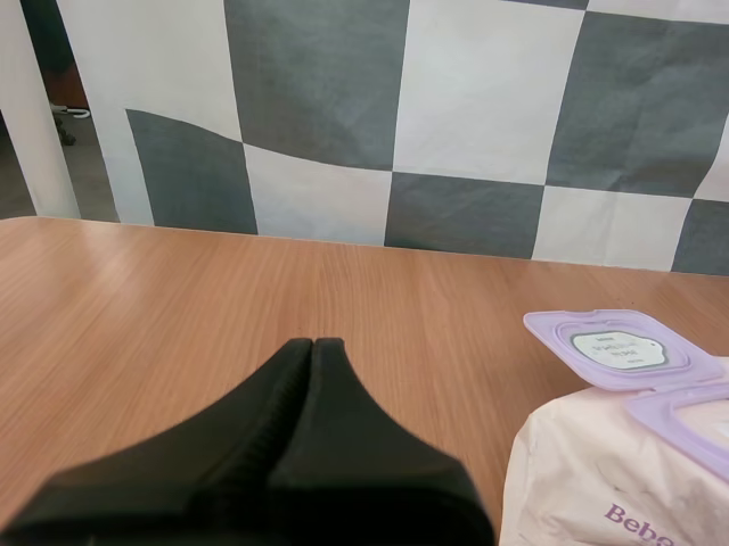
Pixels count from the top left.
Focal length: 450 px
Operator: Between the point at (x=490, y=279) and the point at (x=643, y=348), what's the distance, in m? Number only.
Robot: 0.183
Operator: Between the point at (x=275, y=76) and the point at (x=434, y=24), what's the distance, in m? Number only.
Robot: 0.151
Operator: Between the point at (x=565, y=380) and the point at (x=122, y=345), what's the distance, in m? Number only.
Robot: 0.317
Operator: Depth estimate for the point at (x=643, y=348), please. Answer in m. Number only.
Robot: 0.255
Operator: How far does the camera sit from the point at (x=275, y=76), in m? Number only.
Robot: 0.404
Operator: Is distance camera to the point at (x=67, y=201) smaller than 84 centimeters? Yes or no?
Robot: yes
